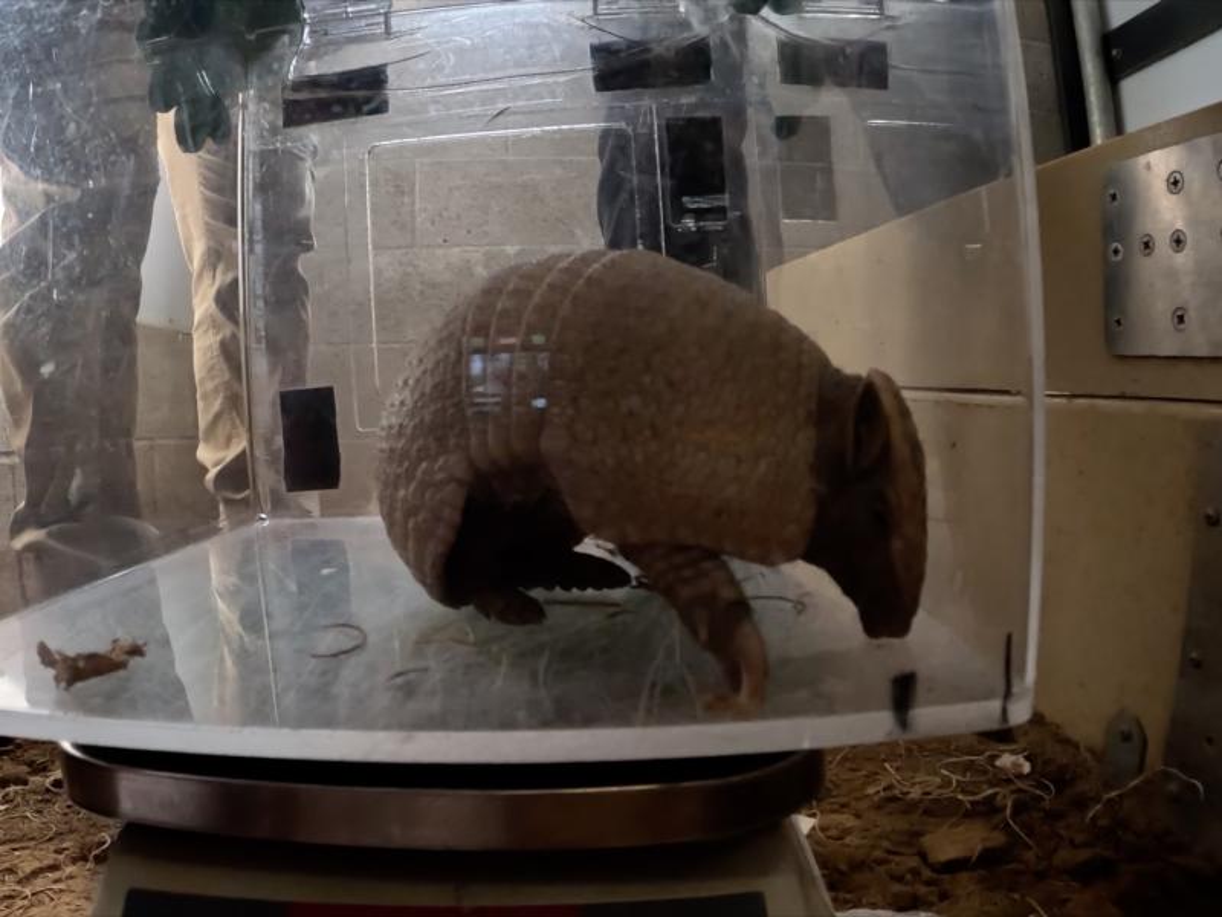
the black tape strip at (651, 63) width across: 2.8 centimeters.
